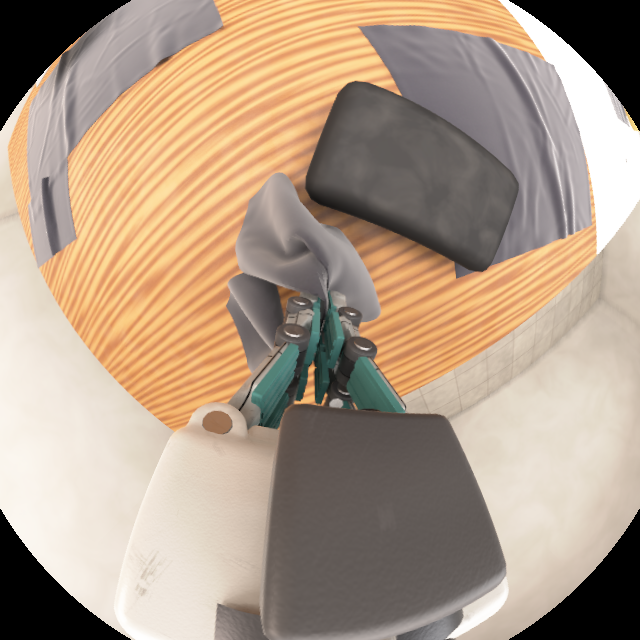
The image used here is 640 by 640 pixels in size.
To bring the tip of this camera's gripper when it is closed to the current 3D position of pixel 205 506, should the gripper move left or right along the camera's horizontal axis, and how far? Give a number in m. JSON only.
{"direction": "left", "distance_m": 0.019}

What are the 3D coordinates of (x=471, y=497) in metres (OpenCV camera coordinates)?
(0.022, 0.025, 0.019)

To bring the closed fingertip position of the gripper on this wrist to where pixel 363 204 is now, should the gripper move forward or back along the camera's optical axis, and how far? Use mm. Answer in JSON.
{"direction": "forward", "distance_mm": 46}

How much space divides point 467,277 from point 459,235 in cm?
14.3

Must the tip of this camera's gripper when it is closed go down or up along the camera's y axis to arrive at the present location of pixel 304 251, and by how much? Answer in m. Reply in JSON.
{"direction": "up", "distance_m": 0.060}

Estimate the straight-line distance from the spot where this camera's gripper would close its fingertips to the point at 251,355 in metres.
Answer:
0.122

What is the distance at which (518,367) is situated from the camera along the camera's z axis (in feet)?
4.874

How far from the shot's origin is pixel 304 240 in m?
0.146

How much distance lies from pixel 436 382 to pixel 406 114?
1681 mm

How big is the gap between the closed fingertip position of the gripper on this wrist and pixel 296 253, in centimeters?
6.7

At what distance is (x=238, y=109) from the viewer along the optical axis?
0.189m

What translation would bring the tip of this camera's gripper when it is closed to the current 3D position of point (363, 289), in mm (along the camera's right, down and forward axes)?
(42, -35, 52)

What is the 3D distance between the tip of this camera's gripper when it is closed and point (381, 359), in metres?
0.271

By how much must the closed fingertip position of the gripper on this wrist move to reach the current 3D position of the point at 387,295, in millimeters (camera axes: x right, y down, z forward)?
(105, -44, 178)

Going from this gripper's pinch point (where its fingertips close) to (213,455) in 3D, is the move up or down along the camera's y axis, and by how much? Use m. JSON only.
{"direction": "down", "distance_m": 0.021}

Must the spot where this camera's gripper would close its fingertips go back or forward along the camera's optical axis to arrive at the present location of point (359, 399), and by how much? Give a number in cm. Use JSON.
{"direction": "back", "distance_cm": 6.2}

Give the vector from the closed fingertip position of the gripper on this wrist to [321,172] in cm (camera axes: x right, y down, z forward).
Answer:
(0.4, -14.7, 3.1)

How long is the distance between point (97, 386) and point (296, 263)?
1.494m

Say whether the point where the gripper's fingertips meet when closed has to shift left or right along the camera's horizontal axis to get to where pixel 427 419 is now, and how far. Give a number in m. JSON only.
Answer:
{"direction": "right", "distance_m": 0.021}

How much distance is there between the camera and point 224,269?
30.1 centimetres
